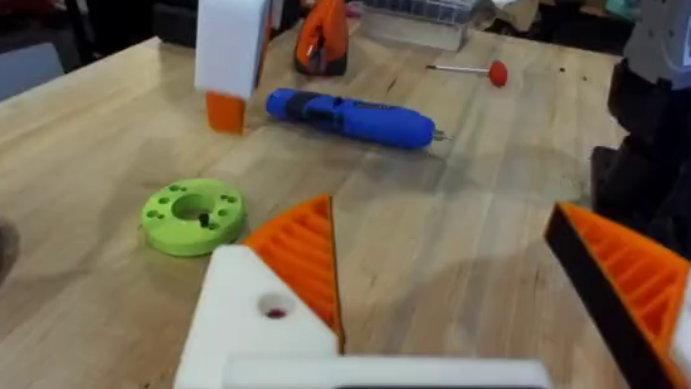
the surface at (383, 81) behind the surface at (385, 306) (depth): 0.34 m
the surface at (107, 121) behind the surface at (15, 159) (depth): 0.07 m
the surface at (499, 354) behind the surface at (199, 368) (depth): 0.22 m
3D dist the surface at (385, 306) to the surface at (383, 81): 0.43 m
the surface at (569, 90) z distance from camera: 0.72 m
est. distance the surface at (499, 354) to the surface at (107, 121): 0.50 m
